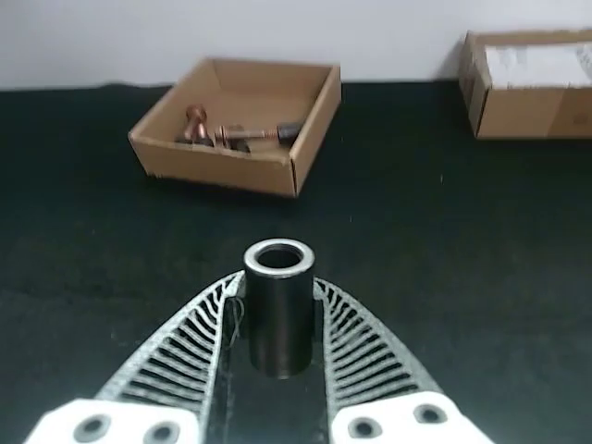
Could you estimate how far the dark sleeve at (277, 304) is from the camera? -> Its depth is about 11.4 cm.
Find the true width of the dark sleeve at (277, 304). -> About 2.0 cm, judging by the image.
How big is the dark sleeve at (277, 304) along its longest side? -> My estimate is 4.2 cm.
